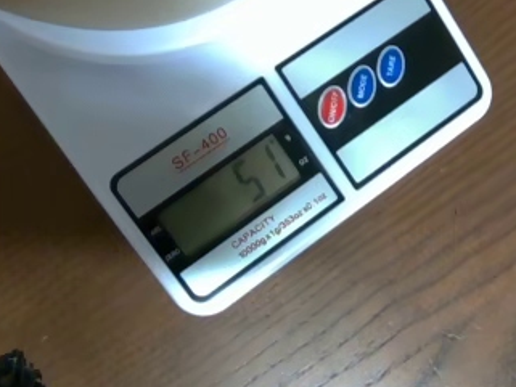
- Okay, the spot at (47, 5) versus the white scale at (304, 160): which one's closer to the camera? Use a full sentence.
- Of the spot at (47, 5) and the white scale at (304, 160), the shallower in depth is the spot at (47, 5).
- Looking at this photo, what's the depth of the spot at (456, 180)? Use a full sentence.
- From where the picture was taken, the spot at (456, 180) is about 8.6 in away.
- Where along the depth axis is the spot at (161, 18), counting from the camera? Tell me briefly.
- The depth of the spot at (161, 18) is 5.6 in.
- What's the depth of the spot at (208, 46) in this frame? Tell me briefly.
- The spot at (208, 46) sits 7.6 in from the camera.
- From where this photo was taken, how far away is the spot at (430, 226)? Use a full sentence.
- The picture puts the spot at (430, 226) at a depth of 8.5 in.
- Give an estimate of the distance between the spot at (456, 180) and the white scale at (304, 160). Use a full sentence.
- The vector from the spot at (456, 180) to the white scale at (304, 160) has a length of 2.8 in.
- How distant is the spot at (447, 322) from the spot at (161, 18)? Use a full sentence.
- The spot at (161, 18) and the spot at (447, 322) sit about 6.3 in from each other.
- depth from camera for the spot at (335, 2)
Tell me briefly.
- The scene depth at the spot at (335, 2) is 7.9 in.
